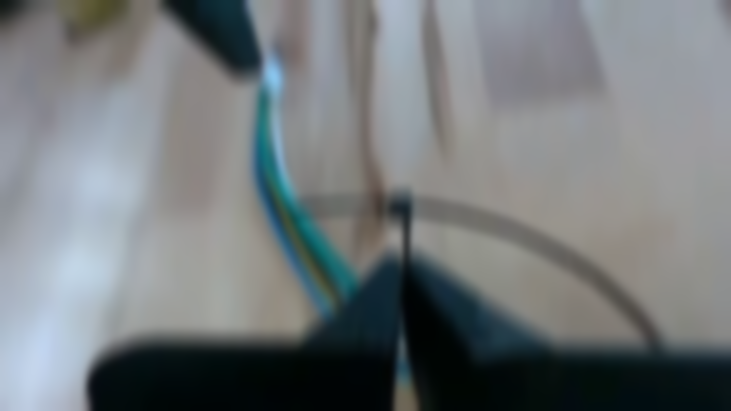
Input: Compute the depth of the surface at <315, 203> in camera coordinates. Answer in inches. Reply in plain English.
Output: The surface at <315, 203> sits about 6.6 inches away.
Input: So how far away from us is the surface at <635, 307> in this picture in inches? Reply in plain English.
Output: It's roughly 4.5 inches from the lens.
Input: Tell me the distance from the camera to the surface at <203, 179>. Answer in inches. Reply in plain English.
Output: It's roughly 7.7 inches from the lens.
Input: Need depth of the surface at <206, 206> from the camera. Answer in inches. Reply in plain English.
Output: Close to 7.4 inches.
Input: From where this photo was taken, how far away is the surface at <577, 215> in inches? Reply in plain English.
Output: The surface at <577, 215> sits about 5.2 inches away.
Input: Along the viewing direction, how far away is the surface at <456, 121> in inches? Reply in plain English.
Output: Approximately 6.3 inches.
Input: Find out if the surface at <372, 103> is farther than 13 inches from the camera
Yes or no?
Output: no
